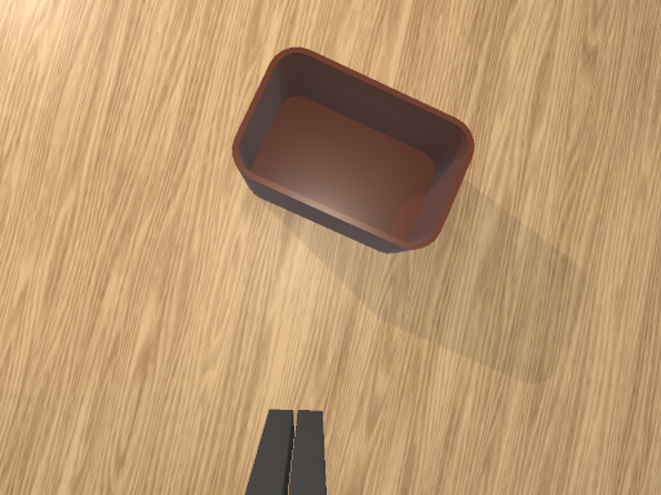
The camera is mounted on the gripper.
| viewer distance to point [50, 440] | 306 mm. |
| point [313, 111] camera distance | 328 mm. |
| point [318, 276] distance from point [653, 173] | 274 mm. |
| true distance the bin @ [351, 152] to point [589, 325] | 222 mm. |
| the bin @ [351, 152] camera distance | 329 mm. |
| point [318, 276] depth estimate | 325 mm. |
